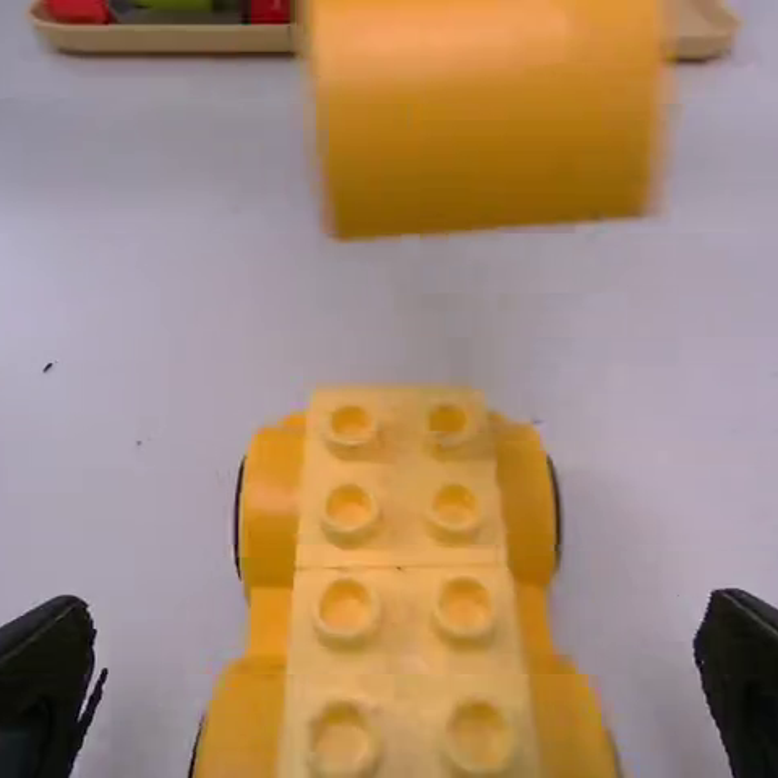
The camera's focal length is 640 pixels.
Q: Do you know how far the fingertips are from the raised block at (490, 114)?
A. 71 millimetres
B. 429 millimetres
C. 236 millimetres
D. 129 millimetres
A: A
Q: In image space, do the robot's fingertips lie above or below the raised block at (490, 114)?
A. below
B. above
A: A
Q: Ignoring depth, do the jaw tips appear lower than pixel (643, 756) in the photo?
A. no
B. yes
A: A
